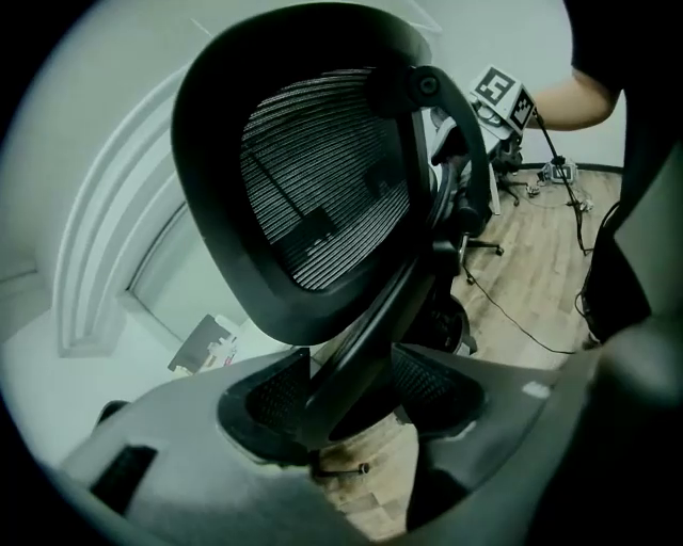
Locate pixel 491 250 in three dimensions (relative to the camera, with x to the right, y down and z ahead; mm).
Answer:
(1223, -183, 1054)

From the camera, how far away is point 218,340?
102.8 centimetres

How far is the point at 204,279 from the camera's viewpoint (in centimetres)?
108.6

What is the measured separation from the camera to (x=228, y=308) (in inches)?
47.84

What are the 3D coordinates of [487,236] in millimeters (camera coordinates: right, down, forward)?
(1309, -329, 1168)

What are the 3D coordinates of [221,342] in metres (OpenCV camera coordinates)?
(-0.972, 0.563, 1.035)

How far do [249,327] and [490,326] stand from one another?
5.061 ft

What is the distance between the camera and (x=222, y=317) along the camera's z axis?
88.8 cm

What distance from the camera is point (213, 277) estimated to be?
1116 mm

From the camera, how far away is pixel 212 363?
2.907ft

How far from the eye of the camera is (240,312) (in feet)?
4.088

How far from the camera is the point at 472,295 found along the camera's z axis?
953 mm

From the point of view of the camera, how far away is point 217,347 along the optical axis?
818 mm
